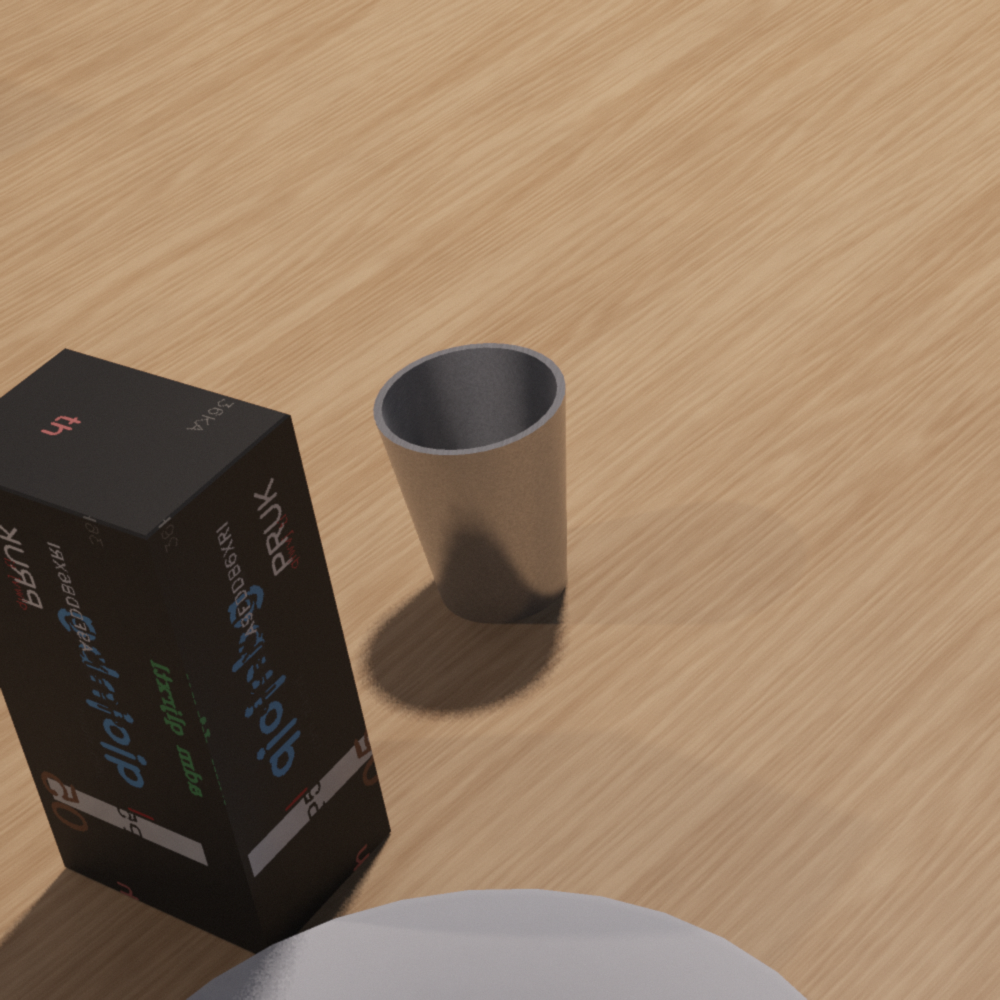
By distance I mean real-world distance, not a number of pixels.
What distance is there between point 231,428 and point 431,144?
1.687ft

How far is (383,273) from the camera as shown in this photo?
1.085 meters

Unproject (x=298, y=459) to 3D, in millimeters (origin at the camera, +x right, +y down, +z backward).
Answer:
(-59, -12, -701)

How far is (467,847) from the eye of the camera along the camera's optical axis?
0.783 m

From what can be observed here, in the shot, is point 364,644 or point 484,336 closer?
point 364,644

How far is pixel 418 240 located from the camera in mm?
1105

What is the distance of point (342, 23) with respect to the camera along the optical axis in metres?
1.306

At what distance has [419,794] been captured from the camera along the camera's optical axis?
2.646 feet

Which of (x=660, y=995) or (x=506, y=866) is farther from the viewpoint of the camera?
(x=506, y=866)

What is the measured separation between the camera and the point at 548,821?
0.787m

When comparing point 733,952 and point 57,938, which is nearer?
point 733,952

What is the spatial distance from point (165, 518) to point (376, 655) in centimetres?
22.1

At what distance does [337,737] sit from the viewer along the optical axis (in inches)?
29.66

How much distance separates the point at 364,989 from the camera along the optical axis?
72.3cm

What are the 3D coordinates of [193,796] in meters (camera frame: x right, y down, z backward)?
(-0.093, 0.090, -0.722)

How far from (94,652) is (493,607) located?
0.200 metres

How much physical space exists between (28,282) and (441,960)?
0.512 meters
